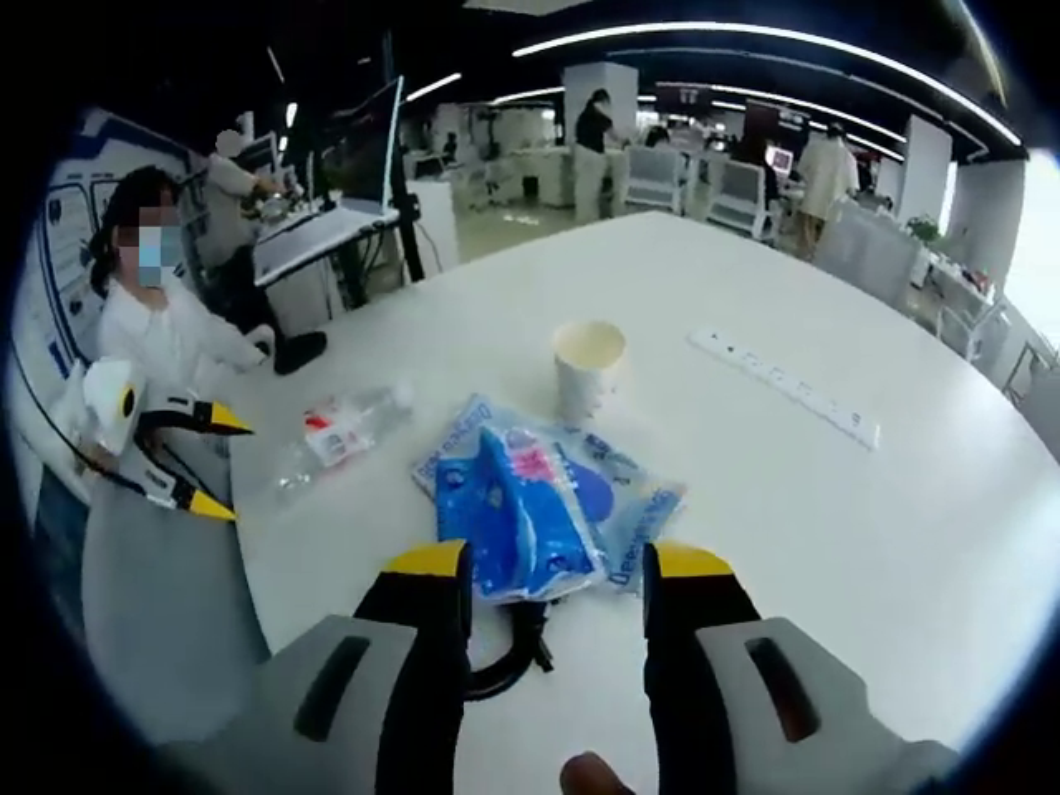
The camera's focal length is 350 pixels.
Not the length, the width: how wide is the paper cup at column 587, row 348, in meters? 0.054 meters
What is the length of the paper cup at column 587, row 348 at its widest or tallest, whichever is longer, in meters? 0.090 meters
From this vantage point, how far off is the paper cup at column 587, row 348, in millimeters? 305 millimeters
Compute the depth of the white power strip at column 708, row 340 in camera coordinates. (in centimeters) 43.5 centimeters
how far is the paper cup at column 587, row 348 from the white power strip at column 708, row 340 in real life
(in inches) 8.8 inches
